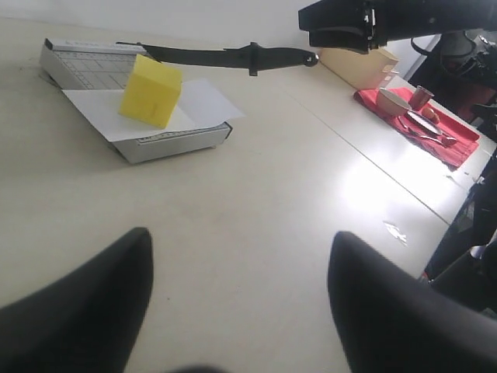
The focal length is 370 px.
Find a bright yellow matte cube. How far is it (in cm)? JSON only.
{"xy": [152, 91], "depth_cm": 45.5}
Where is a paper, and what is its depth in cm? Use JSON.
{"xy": [206, 110], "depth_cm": 57.2}
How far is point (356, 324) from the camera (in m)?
0.099
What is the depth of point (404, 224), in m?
0.684
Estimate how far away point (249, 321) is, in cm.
37.0
